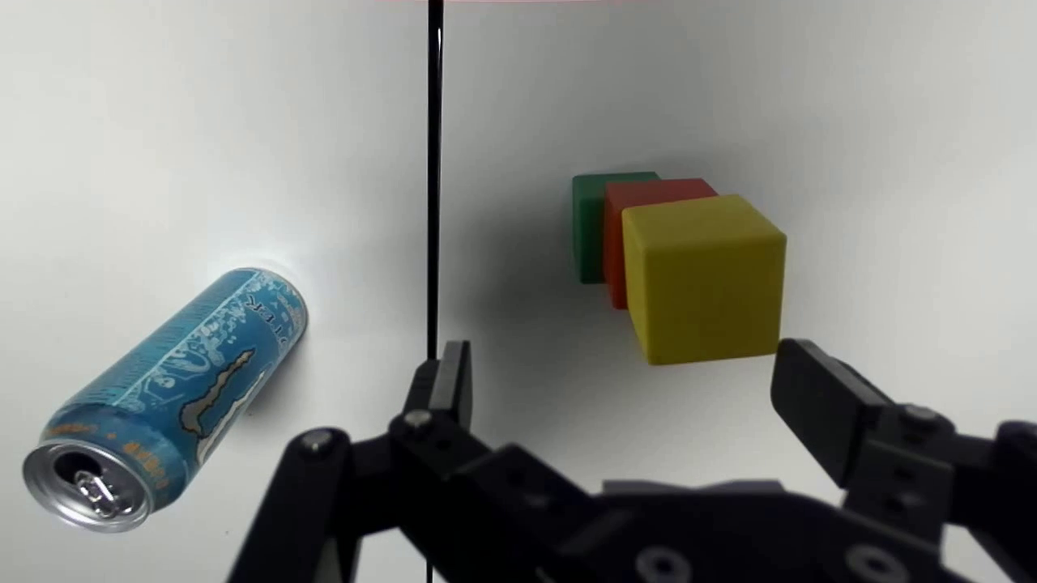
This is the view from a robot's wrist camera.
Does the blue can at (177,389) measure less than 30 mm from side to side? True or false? False.
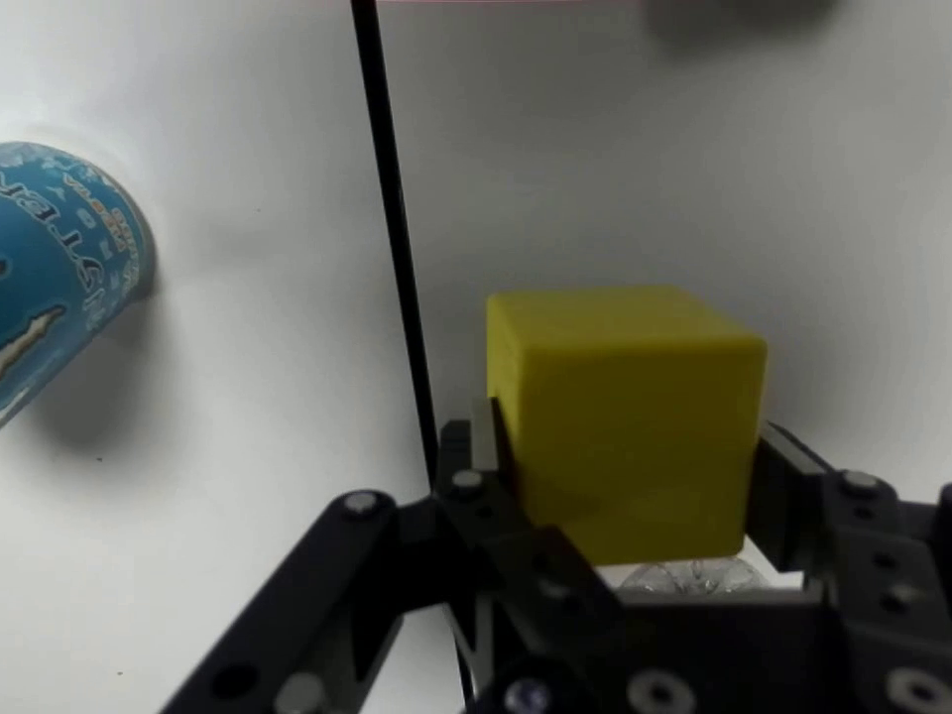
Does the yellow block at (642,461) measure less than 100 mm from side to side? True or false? True.
